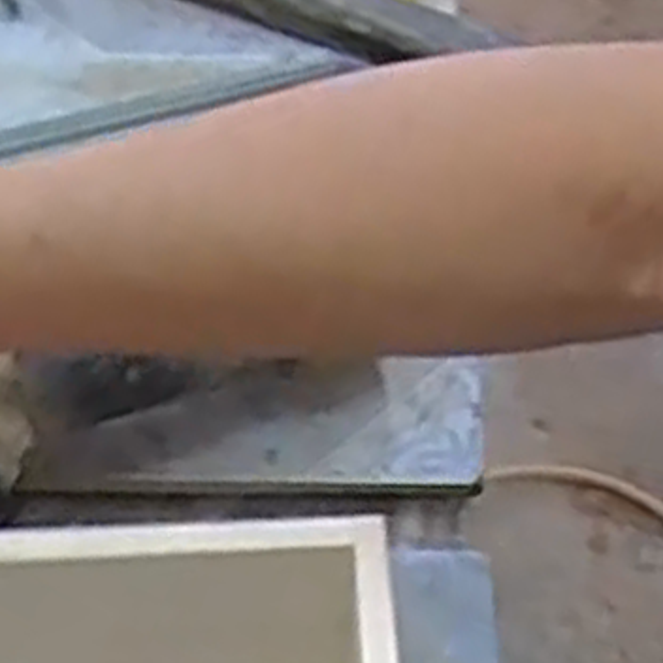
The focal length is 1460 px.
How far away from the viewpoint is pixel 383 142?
0.33 m

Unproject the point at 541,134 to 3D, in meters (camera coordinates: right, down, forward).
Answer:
(0.045, -0.042, 0.324)

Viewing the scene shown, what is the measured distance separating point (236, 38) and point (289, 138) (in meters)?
0.27

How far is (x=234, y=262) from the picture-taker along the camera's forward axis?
1.119ft

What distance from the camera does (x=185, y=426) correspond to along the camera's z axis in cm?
47.5

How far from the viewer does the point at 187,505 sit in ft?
1.54

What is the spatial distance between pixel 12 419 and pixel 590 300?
181 millimetres

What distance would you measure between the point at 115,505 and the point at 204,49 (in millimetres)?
212

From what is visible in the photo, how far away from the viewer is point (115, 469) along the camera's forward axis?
46.4 centimetres

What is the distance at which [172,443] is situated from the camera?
1.550ft

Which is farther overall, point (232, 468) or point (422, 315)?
point (232, 468)

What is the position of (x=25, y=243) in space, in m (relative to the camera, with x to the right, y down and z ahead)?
(-0.072, -0.020, 0.344)

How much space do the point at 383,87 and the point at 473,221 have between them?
3.9 cm

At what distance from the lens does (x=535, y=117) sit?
327mm

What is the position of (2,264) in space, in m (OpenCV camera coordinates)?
(-0.077, -0.016, 0.346)

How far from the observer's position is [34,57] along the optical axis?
59.0cm

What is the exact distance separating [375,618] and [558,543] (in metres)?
0.94

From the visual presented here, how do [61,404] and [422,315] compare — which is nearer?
[422,315]

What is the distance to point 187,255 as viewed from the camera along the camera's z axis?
0.34 metres

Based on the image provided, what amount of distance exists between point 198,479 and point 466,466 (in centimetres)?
8.5
